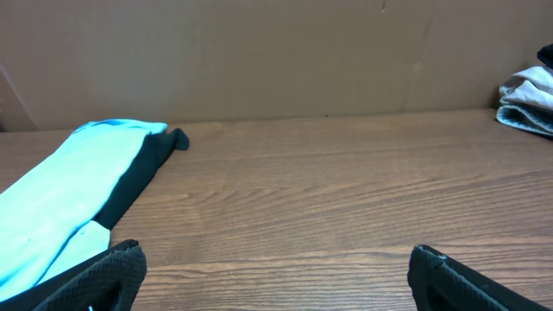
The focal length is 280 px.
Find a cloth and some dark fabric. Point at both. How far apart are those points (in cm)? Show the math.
Cloth: pixel (524, 111), depth ≈ 54.3 cm
Dark fabric: pixel (160, 143), depth ≈ 48.1 cm
Difference across the image ≈ 68.8 cm
Depth difference = 54.3 - 48.1 = 6.2 cm
Total distance = sqrt(difference across the image^2 + depth difference^2) = sqrt(68.8^2 + 6.2^2) = 69.1 cm
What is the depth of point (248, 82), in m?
0.571
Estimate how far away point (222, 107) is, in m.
0.600
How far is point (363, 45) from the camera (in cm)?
54.6
